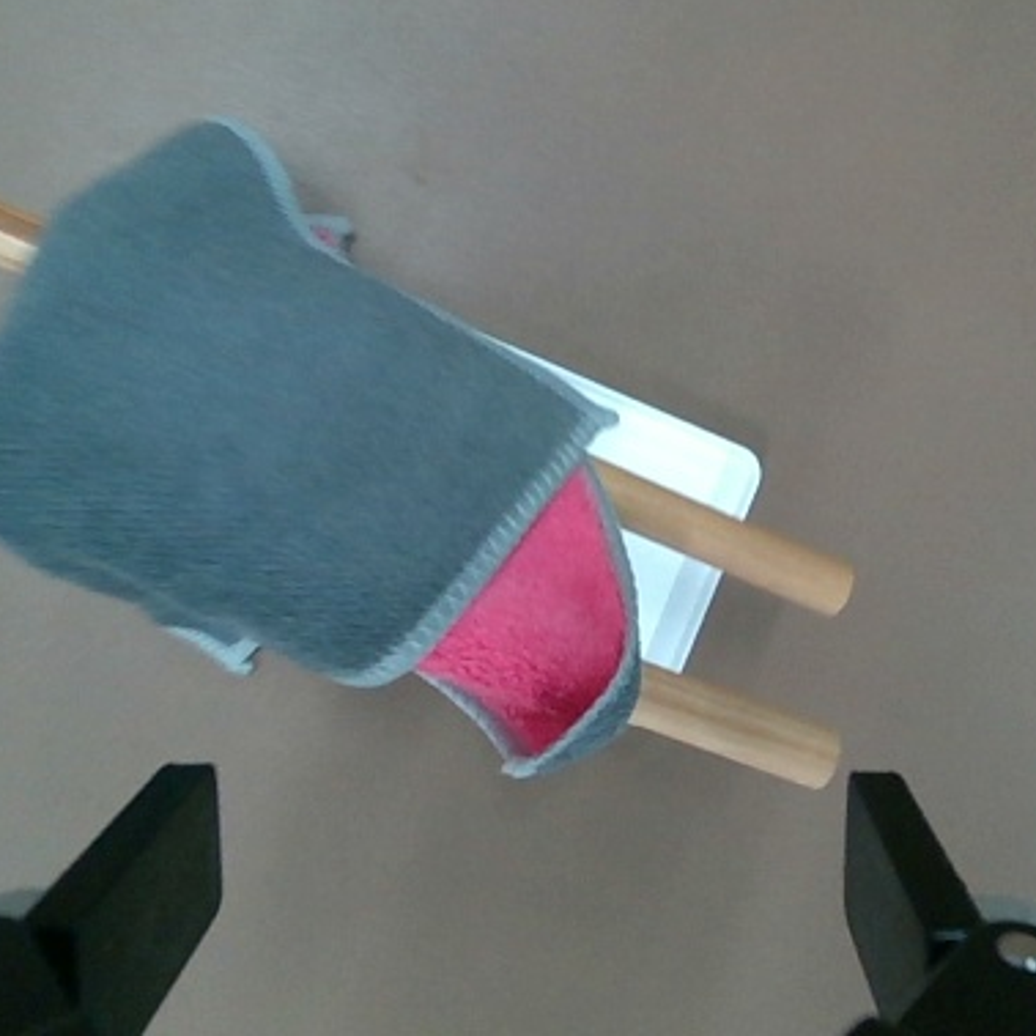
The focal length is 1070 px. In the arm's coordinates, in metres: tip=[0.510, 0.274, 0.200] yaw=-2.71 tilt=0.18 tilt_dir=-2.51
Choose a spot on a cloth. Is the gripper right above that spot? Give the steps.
Cloth: pixel (267, 448)
Where the gripper would land: (499, 655)
Offset right in the picture ≈ -0.049 m
Offset up in the picture ≈ 0.048 m
Picture right, in the arm's axes = (cos(yaw), sin(yaw)) = (cos(-2.71), sin(-2.71)) = (-0.908, -0.418)
Picture up, in the arm's axes = (-sin(yaw), cos(yaw)) = (0.418, -0.908)
Move = offset right × picture right + offset up × picture up = -0.049 × (-0.908, -0.418) + 0.048 × (0.418, -0.908) = (0.065, -0.023) m
Target = tip + move = (0.510, 0.274) + (0.065, -0.023) = (0.575, 0.251) m
Length of the move = √(0.065² + (-0.023)²) = 0.069 m
Lined up (within 0.02 m)? 0.069 ≥ 0.02, so no
